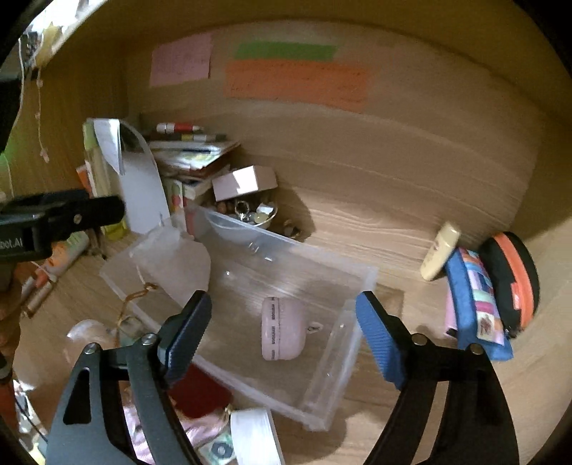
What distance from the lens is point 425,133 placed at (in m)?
0.227

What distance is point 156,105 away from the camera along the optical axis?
0.316 m

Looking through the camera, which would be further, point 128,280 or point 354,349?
point 128,280

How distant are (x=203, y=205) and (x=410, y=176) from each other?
0.302 metres

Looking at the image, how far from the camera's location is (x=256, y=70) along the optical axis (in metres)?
0.248

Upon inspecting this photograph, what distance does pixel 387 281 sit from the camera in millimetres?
300

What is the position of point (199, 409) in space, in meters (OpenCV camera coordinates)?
(-0.073, 0.151, 0.141)

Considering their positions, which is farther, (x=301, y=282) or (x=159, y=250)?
(x=301, y=282)

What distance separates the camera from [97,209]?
0.310 feet

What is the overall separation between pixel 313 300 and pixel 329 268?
0.055 metres

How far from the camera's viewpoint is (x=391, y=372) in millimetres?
64

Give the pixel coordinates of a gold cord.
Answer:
(140,293)

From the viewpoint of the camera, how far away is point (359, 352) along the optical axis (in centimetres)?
21.3

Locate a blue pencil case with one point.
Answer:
[472, 300]

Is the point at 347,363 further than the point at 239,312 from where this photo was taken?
No

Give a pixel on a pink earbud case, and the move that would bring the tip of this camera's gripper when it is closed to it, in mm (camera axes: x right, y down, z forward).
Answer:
[282, 327], offset (-2, 34, 36)

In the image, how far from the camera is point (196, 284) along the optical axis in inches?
8.88

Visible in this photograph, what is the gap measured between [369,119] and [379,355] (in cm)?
27.7

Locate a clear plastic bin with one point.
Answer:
(360,286)

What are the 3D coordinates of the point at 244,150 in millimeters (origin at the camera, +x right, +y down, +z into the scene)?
(-62, -140, 330)

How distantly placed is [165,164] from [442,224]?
1.375ft
